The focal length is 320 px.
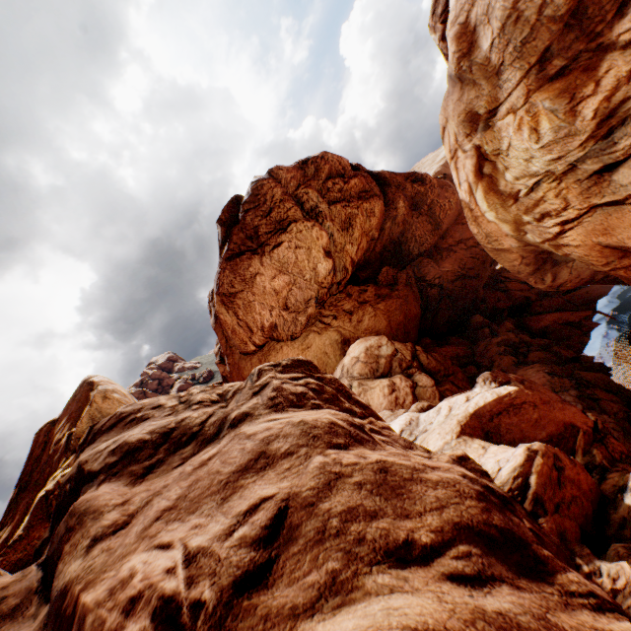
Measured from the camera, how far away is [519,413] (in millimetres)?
12047

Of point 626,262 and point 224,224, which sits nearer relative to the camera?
point 626,262

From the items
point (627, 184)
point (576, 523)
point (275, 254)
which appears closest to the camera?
point (576, 523)

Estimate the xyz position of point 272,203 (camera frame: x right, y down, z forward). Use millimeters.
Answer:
(-4019, -10485, 29562)

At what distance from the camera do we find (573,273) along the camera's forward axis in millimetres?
18266

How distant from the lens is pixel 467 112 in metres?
16.6

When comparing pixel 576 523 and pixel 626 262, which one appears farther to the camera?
pixel 626 262

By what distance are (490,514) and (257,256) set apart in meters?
27.4

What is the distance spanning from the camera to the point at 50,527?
10.9 m

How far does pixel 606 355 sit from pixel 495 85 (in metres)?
30.1

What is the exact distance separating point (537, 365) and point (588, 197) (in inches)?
730

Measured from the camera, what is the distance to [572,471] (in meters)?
9.48

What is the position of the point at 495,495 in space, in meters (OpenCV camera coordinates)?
(3.86, 3.86, 6.77)

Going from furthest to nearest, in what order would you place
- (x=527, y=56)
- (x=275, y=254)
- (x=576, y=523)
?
(x=275, y=254)
(x=527, y=56)
(x=576, y=523)

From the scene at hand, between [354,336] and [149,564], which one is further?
[354,336]

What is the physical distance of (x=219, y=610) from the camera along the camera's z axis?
15.0 ft

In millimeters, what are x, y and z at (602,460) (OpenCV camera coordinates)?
(9970, 5045, 10945)

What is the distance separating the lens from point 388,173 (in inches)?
1335

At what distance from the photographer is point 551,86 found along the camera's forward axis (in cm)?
1259

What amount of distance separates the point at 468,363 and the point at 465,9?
92.7ft

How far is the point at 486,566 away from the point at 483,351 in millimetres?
33948

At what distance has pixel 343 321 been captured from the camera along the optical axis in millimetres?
33875

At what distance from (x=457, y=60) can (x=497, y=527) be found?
64.9 ft
